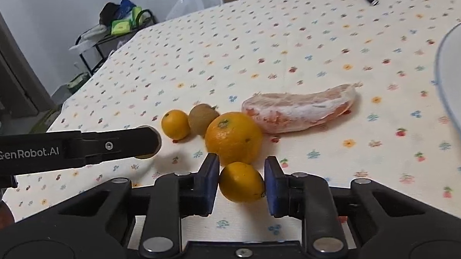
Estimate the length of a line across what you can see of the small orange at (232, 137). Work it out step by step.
True span: about 3.8 cm
Opposite edges: (205, 140), (262, 135)
Span in pixels = sqrt((262 - 205)^2 + (140 - 135)^2) = 57 px
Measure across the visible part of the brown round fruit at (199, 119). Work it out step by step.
True span: about 2.4 cm
Opposite edges: (192, 130), (209, 106)
Span in pixels = sqrt((209 - 192)^2 + (130 - 106)^2) = 29 px
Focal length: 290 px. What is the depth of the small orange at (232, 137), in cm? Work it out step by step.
Depth = focal length * true span / span in pixels = 290 * 3.8 / 57 = 19.3 cm
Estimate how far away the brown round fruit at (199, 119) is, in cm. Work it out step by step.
Depth = focal length * true span / span in pixels = 290 * 2.4 / 29 = 24.0 cm
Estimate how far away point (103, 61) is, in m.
2.051
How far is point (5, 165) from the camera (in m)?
0.097
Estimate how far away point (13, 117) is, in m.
2.550
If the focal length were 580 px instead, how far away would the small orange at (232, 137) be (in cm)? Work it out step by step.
Depth = focal length * true span / span in pixels = 580 * 3.8 / 57 = 38.7 cm
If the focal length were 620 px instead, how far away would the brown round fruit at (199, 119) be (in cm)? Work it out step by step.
Depth = focal length * true span / span in pixels = 620 * 2.4 / 29 = 51.3 cm
